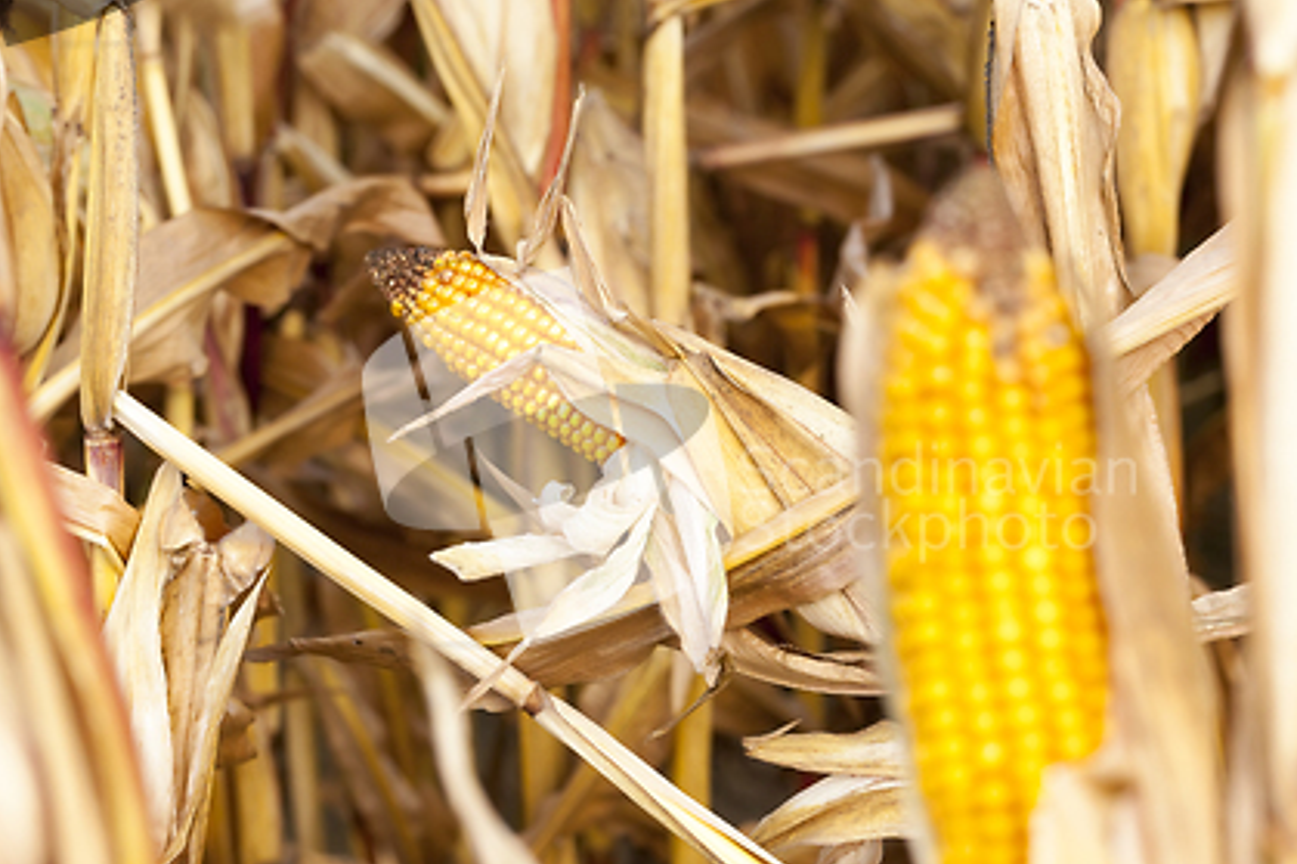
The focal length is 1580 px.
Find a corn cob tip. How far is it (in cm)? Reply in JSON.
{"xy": [487, 336], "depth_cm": 52.0}
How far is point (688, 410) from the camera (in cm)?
52.2
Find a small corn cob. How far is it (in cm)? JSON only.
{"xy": [985, 549], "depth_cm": 35.3}
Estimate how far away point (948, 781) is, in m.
0.362
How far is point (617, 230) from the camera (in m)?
0.710
